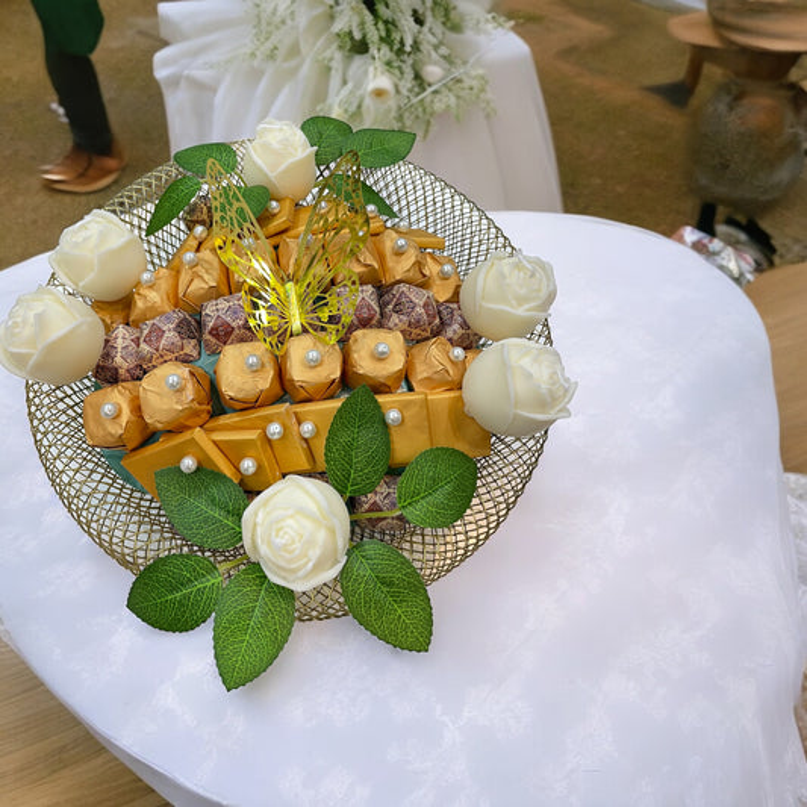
The overall length of the gold foil wrapped chocolate located at (176, 454) works out to 2 inches.
Between the butterfly wing located at (332, 252) and the green artificial leaf located at (250, 626), the bigger item is the butterfly wing.
The distance from the camera to the round gold basket located at (149, 520) comes out to 25 inches.
